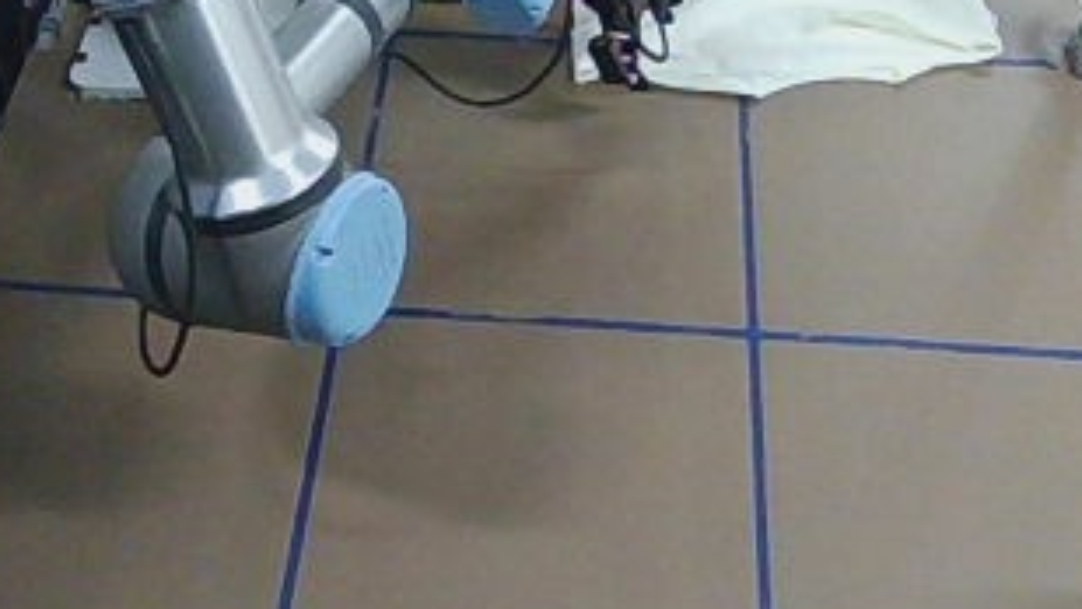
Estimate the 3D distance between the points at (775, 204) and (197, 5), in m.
0.753
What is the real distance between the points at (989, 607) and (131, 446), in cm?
75.6
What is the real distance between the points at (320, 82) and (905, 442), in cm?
60.6
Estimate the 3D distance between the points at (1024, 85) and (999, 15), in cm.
10.7
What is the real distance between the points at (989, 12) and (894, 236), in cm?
36.0
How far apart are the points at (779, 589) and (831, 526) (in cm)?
7.9
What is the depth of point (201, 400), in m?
1.187
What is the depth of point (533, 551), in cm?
110.1
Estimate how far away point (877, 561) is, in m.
1.098
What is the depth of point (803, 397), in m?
1.193
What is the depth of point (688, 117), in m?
1.408
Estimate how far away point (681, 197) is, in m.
1.339
